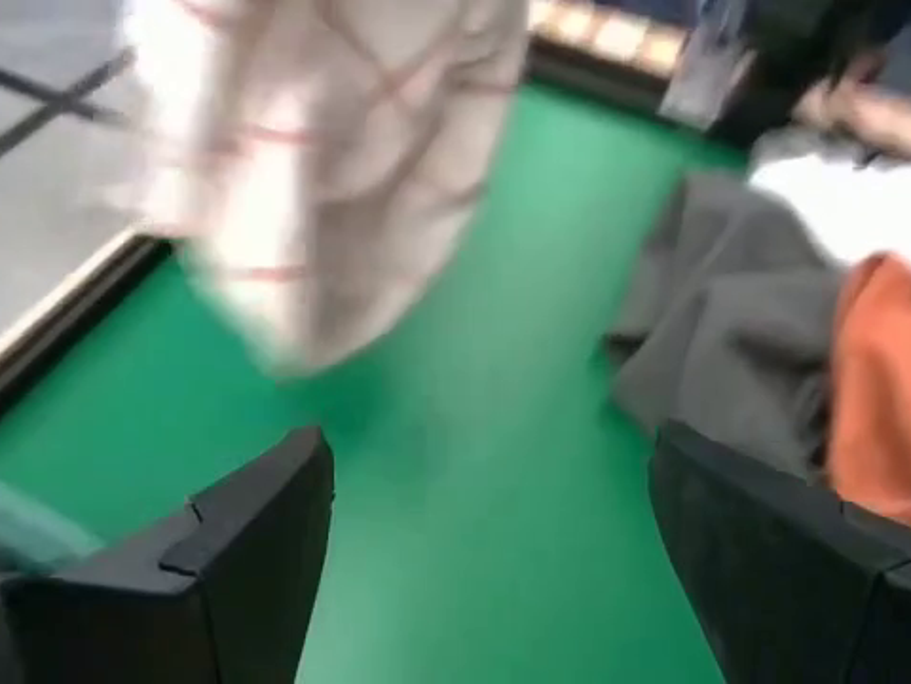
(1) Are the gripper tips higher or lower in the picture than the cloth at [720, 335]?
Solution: Lower.
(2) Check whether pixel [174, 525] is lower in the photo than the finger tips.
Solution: Yes.
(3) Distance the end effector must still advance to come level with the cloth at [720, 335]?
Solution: 211mm.
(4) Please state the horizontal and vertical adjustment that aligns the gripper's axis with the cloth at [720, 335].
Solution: Right 141mm, down 49mm.
